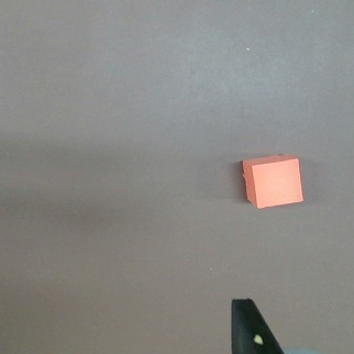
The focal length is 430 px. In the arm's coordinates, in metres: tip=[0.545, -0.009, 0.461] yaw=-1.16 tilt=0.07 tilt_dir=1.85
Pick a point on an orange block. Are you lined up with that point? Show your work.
Orange block: pixel (274, 180)
Where the gripper would land: (146, 157)
Error right in the image ~ 0.170 m
Error up in the image ~ -0.025 m
Image right, in the arm's axes = (cos(yaw), sin(yaw)) = (cos(-1.16), sin(-1.16)) = (0.399, -0.917)
Image up, in the arm's axes = (-sin(yaw), cos(yaw)) = (0.917, 0.399)
Move = error right * image right + error up * image up = 0.170 * (0.399, -0.917) + (-0.025) * (0.917, 0.399) = (0.045, -0.166) m
Goal = tip + move = (0.545, -0.009) + (0.045, -0.166) = (0.590, -0.175) m
Distance to move = sqrt(0.045**2 + (-0.166)**2) = 0.172 m
Lined up (within 0.02 m)? 0.172 >= 0.02, so no
